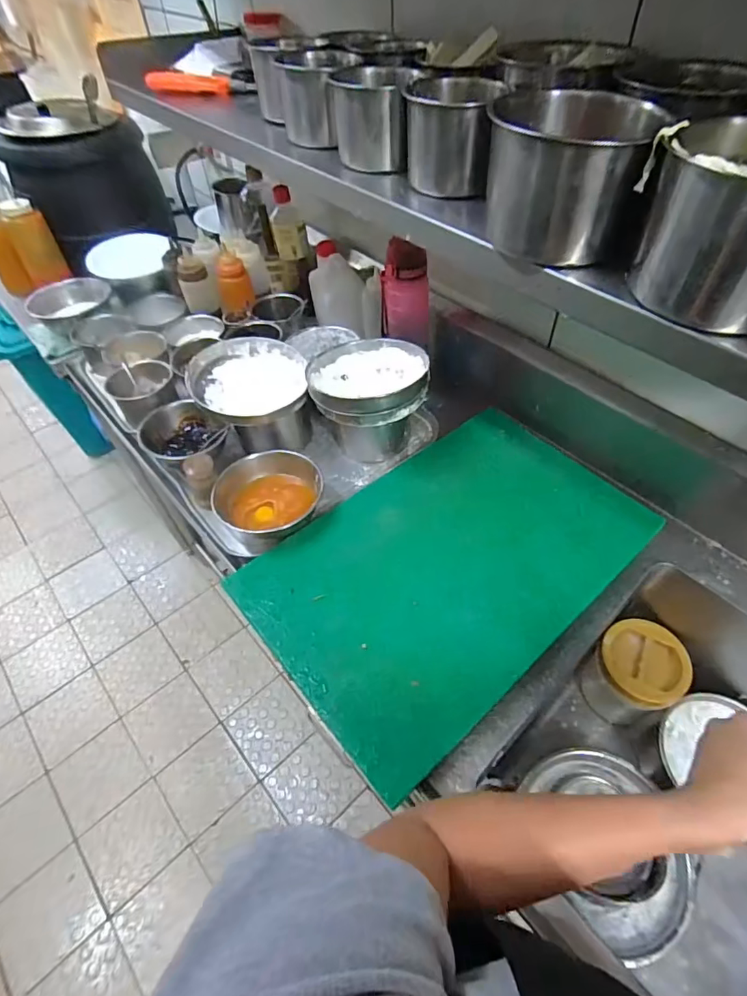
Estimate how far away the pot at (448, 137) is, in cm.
55.7
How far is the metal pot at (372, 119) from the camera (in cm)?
60.2
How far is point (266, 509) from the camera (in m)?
0.74
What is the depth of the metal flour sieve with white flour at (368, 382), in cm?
83.1
